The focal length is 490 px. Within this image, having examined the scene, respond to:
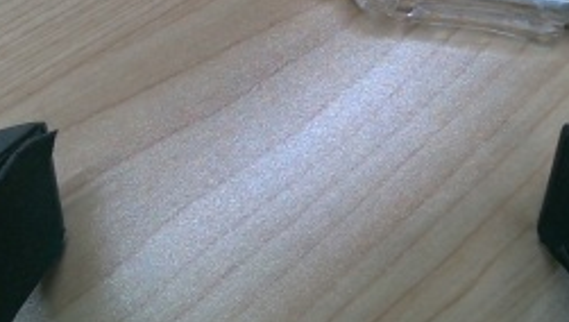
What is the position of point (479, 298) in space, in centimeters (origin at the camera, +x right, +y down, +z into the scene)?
(3.7, 2.6, 9.5)

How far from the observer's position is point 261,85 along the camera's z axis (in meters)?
0.110

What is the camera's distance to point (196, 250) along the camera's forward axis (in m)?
0.096

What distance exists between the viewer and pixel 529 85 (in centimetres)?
11.2

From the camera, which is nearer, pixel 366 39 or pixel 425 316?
pixel 425 316

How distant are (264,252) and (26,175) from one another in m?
0.045

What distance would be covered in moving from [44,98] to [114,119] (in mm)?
17

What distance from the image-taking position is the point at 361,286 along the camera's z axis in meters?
0.095

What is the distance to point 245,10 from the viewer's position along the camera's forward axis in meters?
0.117

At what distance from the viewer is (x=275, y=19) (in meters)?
0.116

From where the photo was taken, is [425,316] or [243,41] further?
[243,41]

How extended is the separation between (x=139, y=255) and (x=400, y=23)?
78mm

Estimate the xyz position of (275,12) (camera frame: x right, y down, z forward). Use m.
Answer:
(-0.002, -0.036, 0.117)

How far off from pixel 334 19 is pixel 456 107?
0.115 ft

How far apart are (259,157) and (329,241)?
22 mm

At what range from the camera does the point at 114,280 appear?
0.093 metres

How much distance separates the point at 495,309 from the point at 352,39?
0.212 ft

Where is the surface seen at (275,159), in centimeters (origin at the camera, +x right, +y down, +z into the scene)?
(-0.2, 0.0, 10.3)

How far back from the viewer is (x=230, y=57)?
0.367ft

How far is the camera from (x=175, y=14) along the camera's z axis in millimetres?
116
